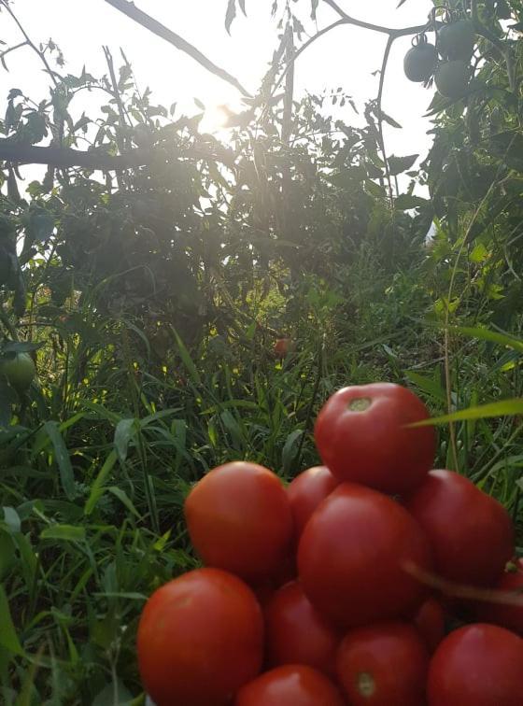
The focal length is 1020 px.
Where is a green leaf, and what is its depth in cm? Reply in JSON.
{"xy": [62, 458], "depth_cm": 133.2}
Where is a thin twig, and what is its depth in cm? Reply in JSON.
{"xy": [380, 115], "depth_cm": 177.4}
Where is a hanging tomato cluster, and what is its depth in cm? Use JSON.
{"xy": [446, 60], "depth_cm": 158.7}
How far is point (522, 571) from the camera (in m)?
1.06
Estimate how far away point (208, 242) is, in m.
2.00
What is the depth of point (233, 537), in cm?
104.7
